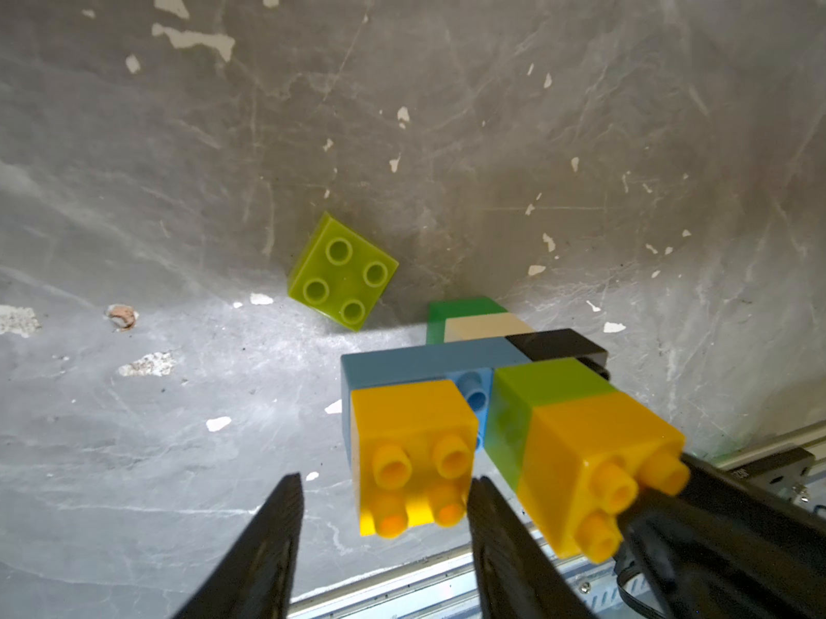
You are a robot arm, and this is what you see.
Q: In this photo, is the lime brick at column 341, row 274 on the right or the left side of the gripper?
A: left
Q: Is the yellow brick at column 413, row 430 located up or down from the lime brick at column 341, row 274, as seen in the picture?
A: down
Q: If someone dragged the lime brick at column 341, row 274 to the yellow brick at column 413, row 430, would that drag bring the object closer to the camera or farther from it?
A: closer
